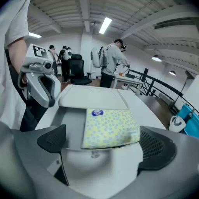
(1) I need the actual distance from the pack at (109, 126) to pixel (105, 64), not the on-screen one. Round it. Tell me briefly.
Solution: It's about 109 cm.
(2) Find out if pixel (103, 114) is farther than 8 cm from the camera
Reply YES or NO.
Solution: YES.
(3) What's the distance to the pack at (109, 126) from the camera position? Round it. Tell me briefly.
Solution: Roughly 14 cm.
(4) Need depth of pixel (130, 62) from the camera. Round it. Tell me briefly.
Solution: Somewhere near 317 cm.
(5) Identify whichever of pixel (51, 83) and pixel (112, 95) lies farther from the camera. Tell me briefly.
Solution: That would be pixel (112, 95).
(6) Depth to pixel (130, 96), please. Round it. Tell me briefly.
Solution: Depth: 45 cm.
